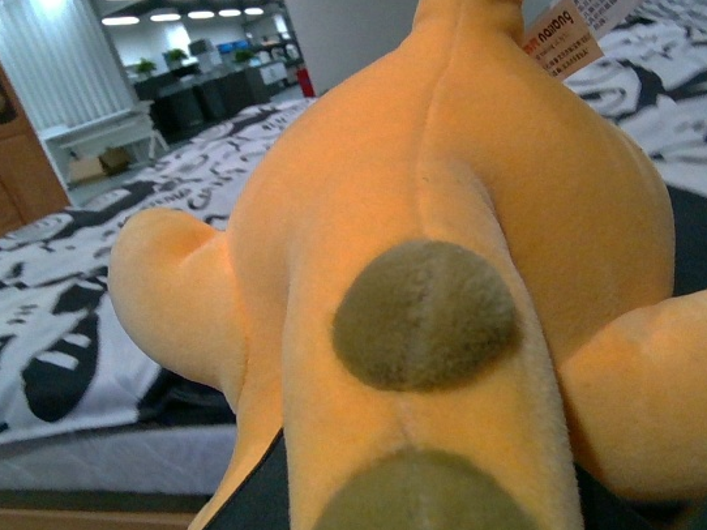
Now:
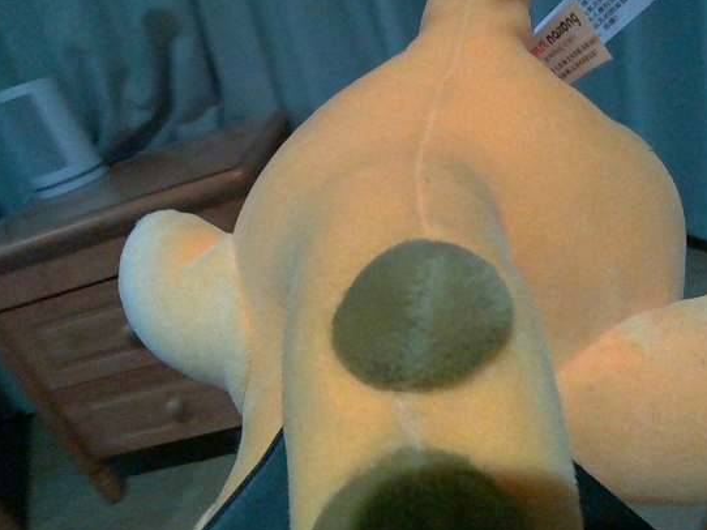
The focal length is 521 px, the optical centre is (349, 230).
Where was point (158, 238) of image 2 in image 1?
moved
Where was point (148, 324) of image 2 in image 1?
moved
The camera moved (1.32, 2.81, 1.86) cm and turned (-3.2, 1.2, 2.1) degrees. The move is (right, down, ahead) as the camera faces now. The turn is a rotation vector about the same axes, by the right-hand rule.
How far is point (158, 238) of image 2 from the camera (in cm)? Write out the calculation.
Same point in image 1: it moved, so can't triangulate
Depth by eye ~ 17.3 cm
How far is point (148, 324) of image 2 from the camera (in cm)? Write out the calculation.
Same point in image 1: it moved, so can't triangulate
Depth by eye ~ 16.2 cm
